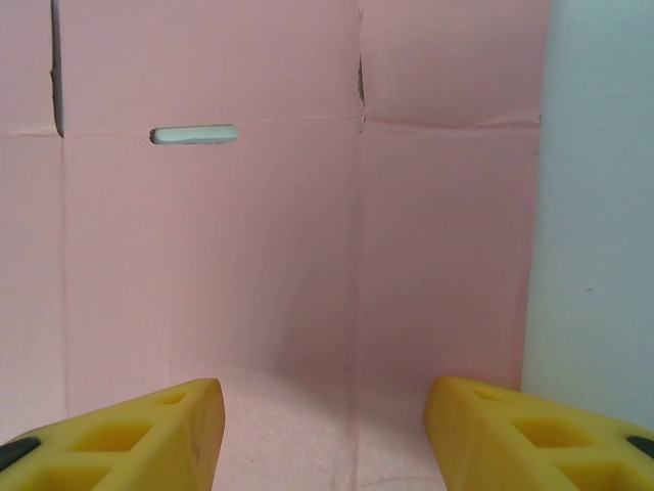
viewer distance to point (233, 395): 10 cm.
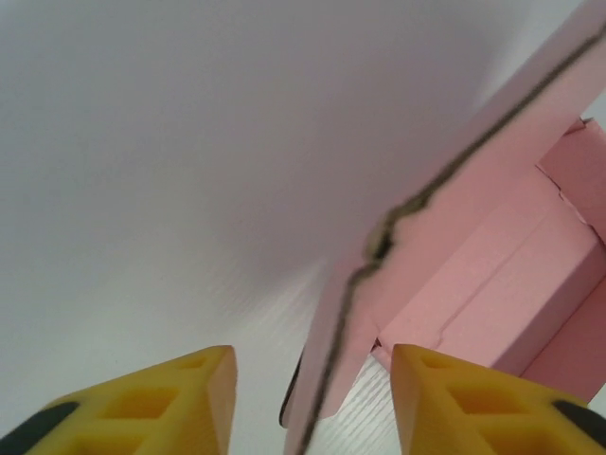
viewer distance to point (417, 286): 21 cm.
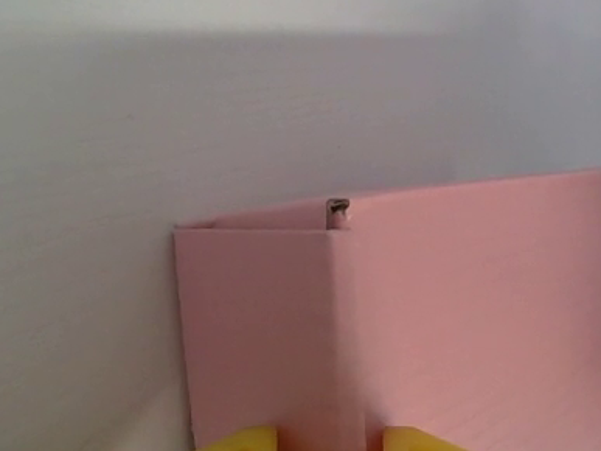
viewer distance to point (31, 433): 9 cm.
